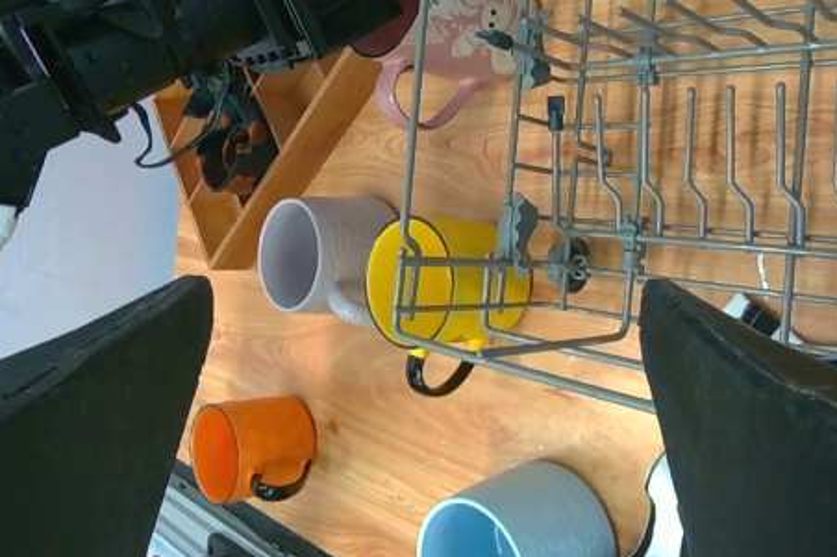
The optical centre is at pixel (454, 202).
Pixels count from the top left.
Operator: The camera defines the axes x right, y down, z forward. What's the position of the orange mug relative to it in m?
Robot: (-0.172, 0.210, 0.626)
